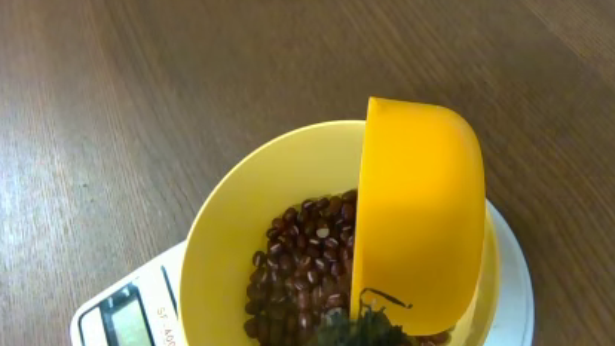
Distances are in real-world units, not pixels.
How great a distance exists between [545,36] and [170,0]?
294 mm

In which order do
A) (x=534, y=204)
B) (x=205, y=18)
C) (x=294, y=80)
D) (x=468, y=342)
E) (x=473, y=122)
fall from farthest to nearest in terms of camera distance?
(x=205, y=18), (x=294, y=80), (x=473, y=122), (x=534, y=204), (x=468, y=342)

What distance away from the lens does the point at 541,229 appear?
24.4 centimetres

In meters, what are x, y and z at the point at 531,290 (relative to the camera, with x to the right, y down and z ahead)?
(0.101, 0.053, 0.210)

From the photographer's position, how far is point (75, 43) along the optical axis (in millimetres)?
409

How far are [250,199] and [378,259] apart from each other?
0.11 meters

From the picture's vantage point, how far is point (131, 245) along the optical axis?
305 millimetres

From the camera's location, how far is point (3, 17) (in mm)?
451

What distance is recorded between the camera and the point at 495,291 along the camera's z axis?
0.511ft

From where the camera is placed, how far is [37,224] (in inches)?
13.03

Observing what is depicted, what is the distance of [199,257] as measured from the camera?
0.657 feet

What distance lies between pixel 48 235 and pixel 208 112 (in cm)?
12.6

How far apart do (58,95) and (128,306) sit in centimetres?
19.9

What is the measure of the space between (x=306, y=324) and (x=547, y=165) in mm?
160

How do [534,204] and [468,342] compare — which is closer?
[468,342]

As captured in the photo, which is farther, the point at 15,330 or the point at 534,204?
the point at 15,330

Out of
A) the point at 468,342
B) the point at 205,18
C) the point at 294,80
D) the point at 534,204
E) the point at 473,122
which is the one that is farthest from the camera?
the point at 205,18

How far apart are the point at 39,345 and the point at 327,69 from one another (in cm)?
23.8

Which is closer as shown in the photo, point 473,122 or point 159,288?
point 159,288

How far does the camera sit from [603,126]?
0.26 m

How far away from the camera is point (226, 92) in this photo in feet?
1.13

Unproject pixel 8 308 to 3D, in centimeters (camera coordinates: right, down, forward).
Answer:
(-17.6, 8.0, 30.8)

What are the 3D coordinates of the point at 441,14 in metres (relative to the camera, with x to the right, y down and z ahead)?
(0.095, -0.112, 0.328)
